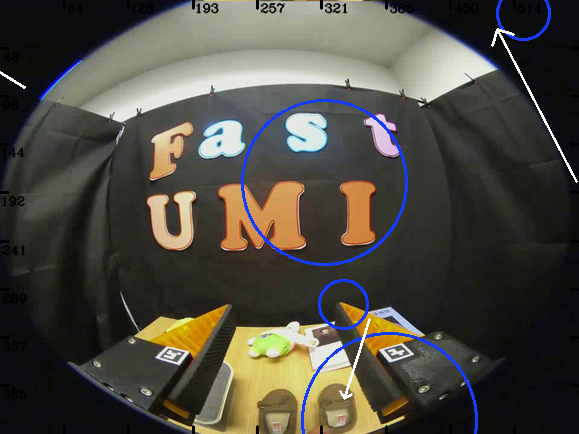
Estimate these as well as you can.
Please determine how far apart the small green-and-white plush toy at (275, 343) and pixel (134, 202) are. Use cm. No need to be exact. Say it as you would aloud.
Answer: one hundred centimetres
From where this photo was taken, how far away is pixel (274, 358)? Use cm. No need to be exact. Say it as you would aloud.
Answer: forty-seven centimetres
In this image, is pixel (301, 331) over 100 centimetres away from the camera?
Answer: no
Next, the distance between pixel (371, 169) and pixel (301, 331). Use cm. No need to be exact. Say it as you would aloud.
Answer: eighty-five centimetres
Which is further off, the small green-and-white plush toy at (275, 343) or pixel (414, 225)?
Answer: pixel (414, 225)
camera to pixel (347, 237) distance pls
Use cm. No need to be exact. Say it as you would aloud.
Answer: eighty centimetres
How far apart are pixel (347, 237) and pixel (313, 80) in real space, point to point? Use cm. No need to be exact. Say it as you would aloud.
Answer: one hundred one centimetres
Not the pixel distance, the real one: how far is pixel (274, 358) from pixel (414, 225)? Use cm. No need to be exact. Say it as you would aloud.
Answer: eighty-six centimetres
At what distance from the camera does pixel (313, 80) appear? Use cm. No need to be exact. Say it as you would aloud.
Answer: eighty-six centimetres
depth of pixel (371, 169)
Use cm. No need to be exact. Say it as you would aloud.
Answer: eighty-two centimetres
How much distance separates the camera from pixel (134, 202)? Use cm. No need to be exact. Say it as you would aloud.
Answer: eighty-one centimetres
